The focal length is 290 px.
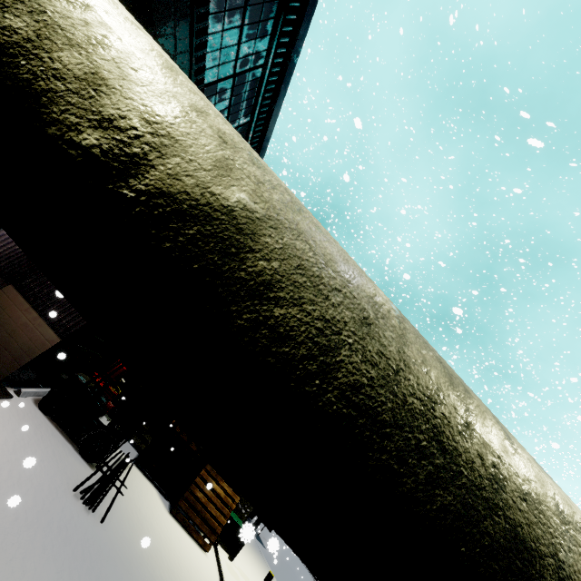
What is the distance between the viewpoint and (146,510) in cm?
878

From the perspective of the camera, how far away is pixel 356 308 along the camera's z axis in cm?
101

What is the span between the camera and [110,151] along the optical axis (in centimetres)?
90

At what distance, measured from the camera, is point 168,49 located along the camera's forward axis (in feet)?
11.4

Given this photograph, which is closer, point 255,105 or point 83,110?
point 83,110

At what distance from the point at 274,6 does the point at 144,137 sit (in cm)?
501

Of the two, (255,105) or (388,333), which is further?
(255,105)

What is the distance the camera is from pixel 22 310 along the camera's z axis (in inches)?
300

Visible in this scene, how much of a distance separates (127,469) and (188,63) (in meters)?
11.8

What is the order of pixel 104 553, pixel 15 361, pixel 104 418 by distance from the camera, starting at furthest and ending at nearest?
1. pixel 104 418
2. pixel 15 361
3. pixel 104 553

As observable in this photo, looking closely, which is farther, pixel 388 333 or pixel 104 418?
pixel 104 418

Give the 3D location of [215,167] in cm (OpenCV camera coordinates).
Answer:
(-26, -42, 99)

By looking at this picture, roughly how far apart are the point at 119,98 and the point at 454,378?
1.56 metres

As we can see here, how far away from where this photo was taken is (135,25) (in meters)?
1.17

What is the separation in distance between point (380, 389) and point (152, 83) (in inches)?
51.2

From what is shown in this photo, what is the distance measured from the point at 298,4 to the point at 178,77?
4.79 metres

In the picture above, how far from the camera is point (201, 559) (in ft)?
31.2

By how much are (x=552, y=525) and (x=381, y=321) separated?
910 millimetres

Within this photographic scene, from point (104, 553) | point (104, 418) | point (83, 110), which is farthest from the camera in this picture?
point (104, 418)

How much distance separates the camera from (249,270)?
91 centimetres

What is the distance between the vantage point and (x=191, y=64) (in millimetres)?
3838

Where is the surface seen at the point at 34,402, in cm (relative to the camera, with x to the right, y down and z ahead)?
(-701, 306, 794)

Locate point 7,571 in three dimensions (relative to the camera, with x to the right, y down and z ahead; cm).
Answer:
(-365, 362, 375)
